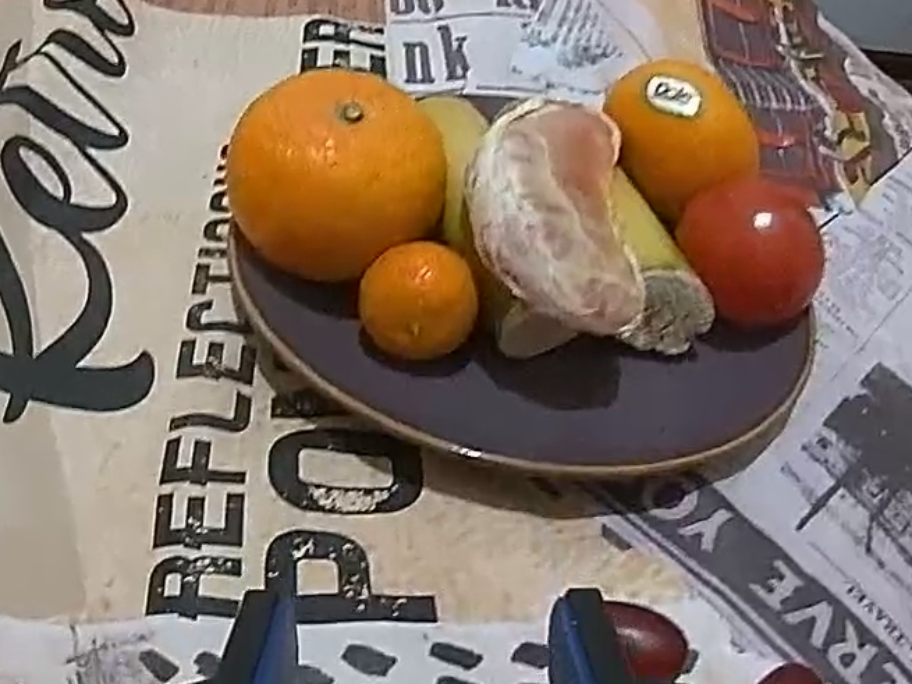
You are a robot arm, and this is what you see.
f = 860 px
Would lifting the red tomato near (749, 251) straight up in the picture leave it on the right side of the image? Answer: yes
Seen from the camera, does reaching the small mandarin near (418, 296) from its left put the hand between the red tomato near (749, 251) and the small mandarin near (418, 296)? Answer: no
